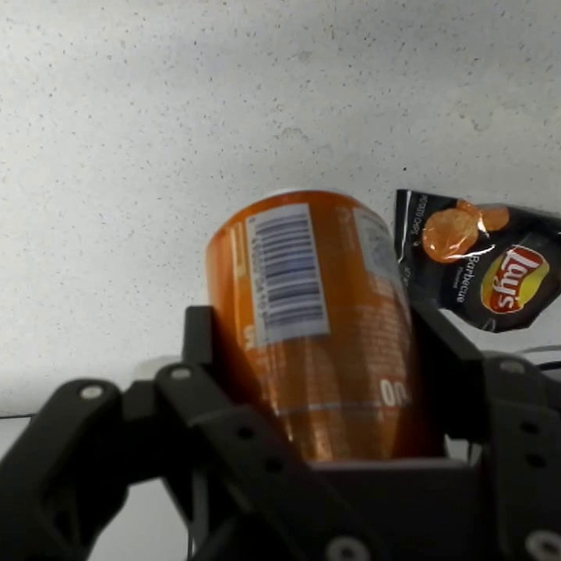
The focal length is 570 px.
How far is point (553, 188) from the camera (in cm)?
48.3
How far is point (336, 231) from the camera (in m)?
0.148
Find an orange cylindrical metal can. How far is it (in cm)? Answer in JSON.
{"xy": [315, 340], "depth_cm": 13.2}
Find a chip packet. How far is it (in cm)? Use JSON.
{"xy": [492, 258], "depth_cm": 47.5}
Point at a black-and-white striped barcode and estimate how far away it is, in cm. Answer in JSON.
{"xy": [284, 271], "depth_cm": 14.4}
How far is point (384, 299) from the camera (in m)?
0.141
